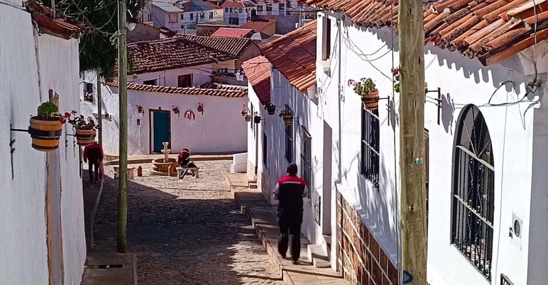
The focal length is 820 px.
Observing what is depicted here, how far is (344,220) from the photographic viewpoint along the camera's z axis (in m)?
11.4

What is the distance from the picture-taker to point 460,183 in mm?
6820

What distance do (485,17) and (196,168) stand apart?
19.3 metres

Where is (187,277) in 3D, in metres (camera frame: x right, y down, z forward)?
(-1.26, 1.97, 11.98)

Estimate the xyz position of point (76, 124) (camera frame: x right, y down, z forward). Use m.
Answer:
(-2.30, -0.20, 9.59)

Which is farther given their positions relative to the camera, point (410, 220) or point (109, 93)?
point (109, 93)

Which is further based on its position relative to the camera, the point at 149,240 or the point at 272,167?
the point at 272,167

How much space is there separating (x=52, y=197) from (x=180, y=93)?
21.7m

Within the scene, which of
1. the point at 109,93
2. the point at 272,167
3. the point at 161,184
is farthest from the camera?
the point at 109,93

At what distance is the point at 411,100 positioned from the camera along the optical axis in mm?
4797

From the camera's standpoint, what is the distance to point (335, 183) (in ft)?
39.4

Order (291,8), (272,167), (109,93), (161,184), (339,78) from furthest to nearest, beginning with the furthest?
(109,93)
(161,184)
(272,167)
(291,8)
(339,78)

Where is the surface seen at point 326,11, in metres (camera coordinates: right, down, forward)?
(0.76, -1.89, 11.80)

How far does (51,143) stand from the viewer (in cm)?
575

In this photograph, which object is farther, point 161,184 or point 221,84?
point 221,84

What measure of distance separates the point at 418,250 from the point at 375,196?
4639mm

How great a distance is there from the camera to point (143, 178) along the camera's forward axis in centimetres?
2434

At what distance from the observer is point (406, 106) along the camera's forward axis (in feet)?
15.8

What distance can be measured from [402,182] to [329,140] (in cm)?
778

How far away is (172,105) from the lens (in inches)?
1180

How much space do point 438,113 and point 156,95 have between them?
2347 cm

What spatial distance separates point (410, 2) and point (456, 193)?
8.53 ft

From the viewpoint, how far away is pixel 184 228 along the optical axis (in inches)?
648
